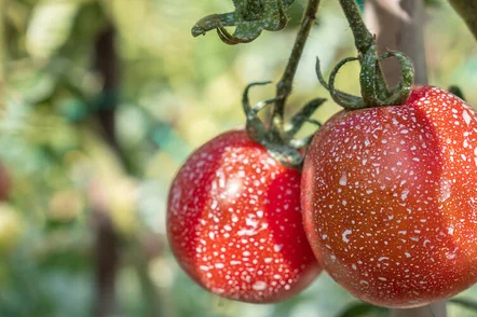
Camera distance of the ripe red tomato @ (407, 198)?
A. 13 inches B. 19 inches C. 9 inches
A
